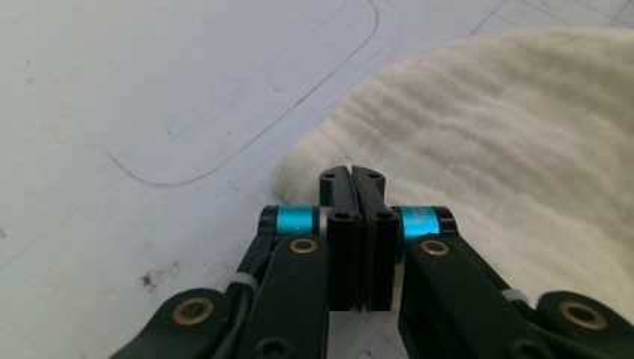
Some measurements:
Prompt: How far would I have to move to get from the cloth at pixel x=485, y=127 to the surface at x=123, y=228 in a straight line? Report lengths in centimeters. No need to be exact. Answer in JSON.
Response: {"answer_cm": 14}

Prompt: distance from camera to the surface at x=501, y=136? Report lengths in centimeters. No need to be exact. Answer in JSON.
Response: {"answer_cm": 13}

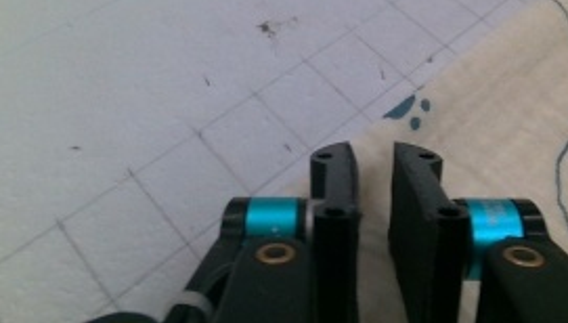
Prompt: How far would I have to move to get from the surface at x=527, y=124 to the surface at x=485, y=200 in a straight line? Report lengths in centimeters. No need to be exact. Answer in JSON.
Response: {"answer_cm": 5}

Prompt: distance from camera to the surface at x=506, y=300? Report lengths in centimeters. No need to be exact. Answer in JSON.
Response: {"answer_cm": 6}

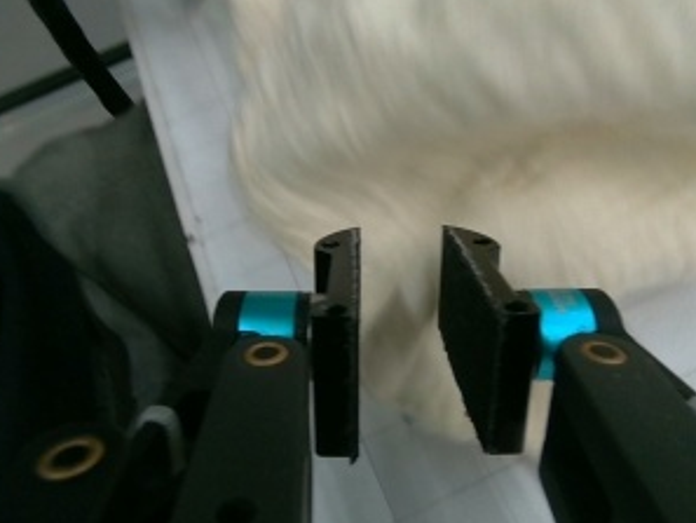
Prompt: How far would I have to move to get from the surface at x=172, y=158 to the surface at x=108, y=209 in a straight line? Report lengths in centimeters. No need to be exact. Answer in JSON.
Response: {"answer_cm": 12}

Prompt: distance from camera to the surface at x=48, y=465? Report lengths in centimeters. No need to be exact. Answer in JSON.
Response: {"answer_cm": 5}

